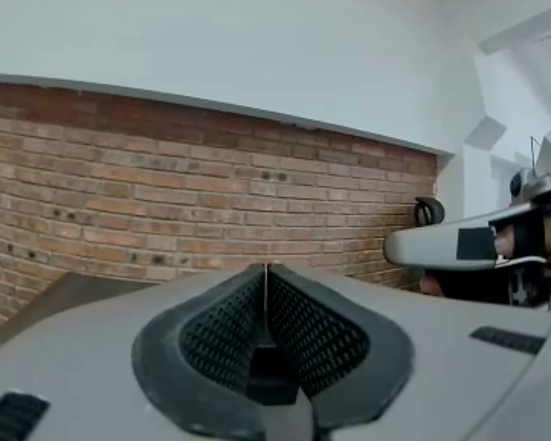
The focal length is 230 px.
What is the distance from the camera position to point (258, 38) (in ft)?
2.22

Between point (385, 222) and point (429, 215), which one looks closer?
point (429, 215)

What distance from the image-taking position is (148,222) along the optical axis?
78.8cm

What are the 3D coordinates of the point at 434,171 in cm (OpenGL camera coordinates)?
(99.7, 25.1, -127.7)

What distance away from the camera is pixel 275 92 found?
735mm

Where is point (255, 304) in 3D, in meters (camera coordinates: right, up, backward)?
(-0.009, -0.039, -0.111)

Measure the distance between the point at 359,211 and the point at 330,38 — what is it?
81.2cm

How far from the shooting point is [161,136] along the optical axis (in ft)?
2.47

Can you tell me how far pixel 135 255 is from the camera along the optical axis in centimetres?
78.9

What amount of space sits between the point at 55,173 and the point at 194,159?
53.3 centimetres

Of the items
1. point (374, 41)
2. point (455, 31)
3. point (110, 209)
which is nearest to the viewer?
point (110, 209)

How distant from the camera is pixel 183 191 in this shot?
32.07 inches

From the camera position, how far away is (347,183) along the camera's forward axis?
3.450ft

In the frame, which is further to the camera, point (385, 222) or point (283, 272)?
point (385, 222)

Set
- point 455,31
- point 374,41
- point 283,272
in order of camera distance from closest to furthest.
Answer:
point 283,272, point 374,41, point 455,31

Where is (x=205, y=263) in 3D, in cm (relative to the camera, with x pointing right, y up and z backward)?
(-26.2, -16.8, -88.1)

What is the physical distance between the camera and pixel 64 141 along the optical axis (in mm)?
629

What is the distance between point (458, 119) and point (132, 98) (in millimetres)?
1692

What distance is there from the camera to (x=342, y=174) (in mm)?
1037

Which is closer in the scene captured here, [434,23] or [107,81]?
[107,81]

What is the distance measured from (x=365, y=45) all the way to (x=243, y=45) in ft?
2.02

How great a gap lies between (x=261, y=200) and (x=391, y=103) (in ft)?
2.48

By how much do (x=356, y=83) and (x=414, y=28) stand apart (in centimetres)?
72.4
